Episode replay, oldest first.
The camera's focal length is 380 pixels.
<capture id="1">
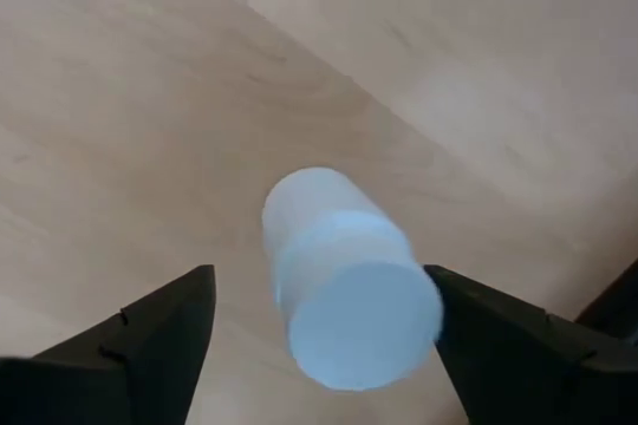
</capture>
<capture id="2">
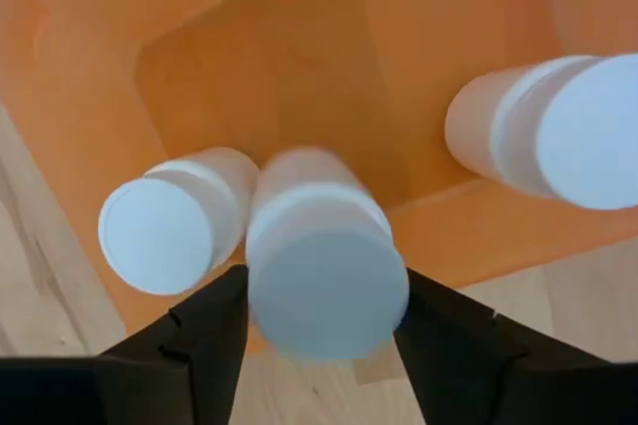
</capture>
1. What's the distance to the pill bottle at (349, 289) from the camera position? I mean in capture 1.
roughly 8.3 centimetres
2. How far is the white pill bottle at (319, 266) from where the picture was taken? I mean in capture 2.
roughly 8.2 centimetres
